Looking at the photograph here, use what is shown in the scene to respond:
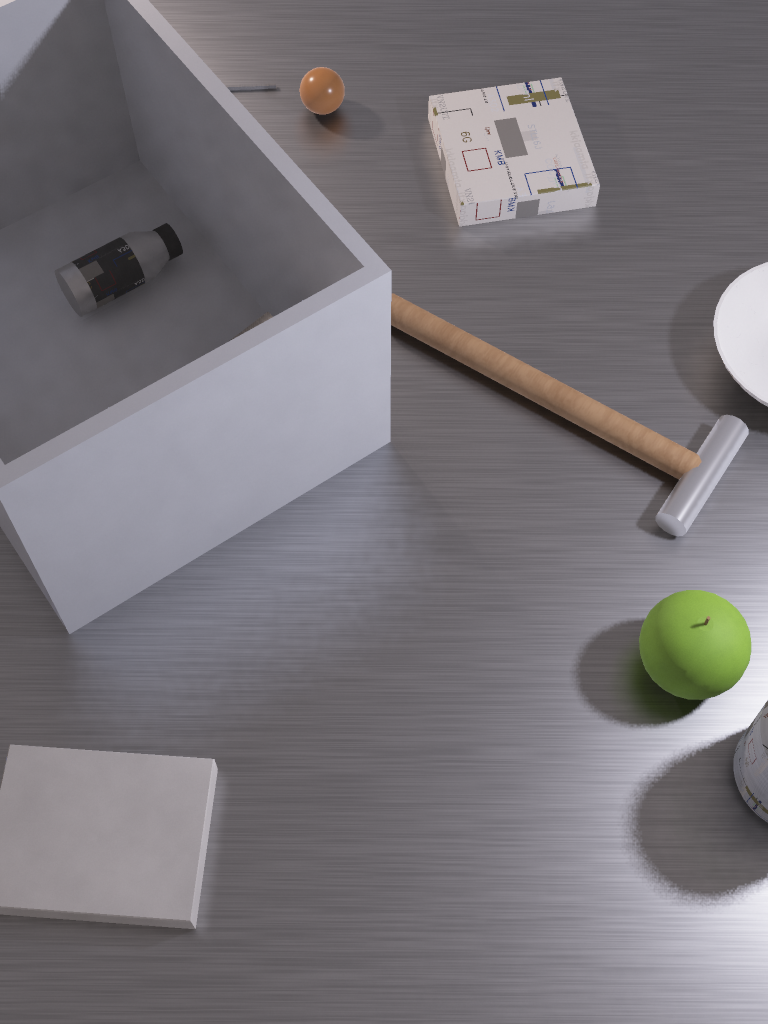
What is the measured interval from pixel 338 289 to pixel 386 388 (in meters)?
0.14

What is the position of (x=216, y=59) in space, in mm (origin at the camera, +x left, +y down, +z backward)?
(166, -447, -1312)

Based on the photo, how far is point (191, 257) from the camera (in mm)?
1187

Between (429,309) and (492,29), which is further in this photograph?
(492,29)

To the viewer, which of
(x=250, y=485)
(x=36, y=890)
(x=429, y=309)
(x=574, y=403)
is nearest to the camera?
(x=36, y=890)

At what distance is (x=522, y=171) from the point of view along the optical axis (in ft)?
3.94

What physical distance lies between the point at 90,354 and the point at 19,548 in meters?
0.23

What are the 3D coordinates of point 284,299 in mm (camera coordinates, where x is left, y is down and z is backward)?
(82, -175, -1093)

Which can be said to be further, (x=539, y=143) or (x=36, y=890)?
(x=539, y=143)

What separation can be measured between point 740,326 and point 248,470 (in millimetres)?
450

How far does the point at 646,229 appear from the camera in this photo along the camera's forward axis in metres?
1.21

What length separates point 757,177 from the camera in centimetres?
123.7

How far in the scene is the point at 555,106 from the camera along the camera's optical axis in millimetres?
1240

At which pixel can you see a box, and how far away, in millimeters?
(104, 835), 914 millimeters

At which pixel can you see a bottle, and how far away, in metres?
[117, 267], 1.131 metres

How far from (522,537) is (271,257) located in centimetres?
30.1

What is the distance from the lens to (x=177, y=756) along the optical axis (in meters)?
0.94

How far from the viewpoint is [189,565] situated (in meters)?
1.04

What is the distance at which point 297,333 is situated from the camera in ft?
2.93
